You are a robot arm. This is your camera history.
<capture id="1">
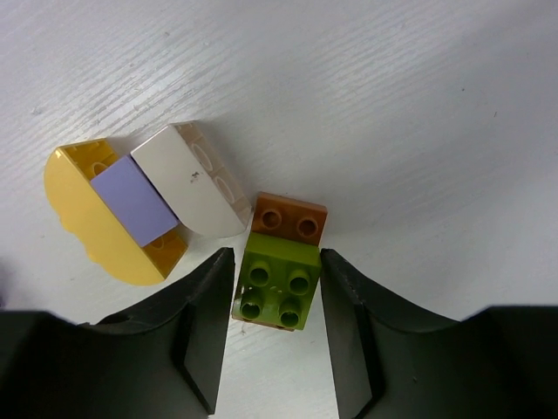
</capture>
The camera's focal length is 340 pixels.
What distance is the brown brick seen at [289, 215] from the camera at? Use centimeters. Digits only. 14.5
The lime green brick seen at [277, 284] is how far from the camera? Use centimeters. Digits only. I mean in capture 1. 13.6
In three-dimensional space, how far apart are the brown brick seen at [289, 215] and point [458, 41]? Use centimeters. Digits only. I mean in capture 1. 9.7
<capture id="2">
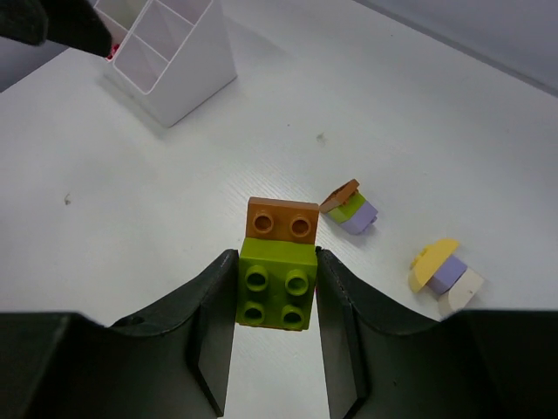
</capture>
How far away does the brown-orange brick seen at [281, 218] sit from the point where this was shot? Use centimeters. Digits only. 14.8
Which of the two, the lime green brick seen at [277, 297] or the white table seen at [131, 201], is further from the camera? white table
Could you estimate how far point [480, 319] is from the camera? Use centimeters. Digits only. 3.3
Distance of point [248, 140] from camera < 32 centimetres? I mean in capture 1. yes
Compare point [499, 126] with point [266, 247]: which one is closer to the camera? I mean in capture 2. point [266, 247]
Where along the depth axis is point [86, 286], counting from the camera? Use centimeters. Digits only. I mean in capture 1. 17.3
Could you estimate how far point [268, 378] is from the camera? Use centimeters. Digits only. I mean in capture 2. 34.3
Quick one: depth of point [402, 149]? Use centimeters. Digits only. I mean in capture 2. 44.4
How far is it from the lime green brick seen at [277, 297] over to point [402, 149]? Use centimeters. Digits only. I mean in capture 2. 36.6
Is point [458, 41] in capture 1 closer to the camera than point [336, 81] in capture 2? yes
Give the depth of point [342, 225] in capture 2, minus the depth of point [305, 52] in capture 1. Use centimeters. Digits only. 26.0
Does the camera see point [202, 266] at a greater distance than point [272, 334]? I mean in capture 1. no
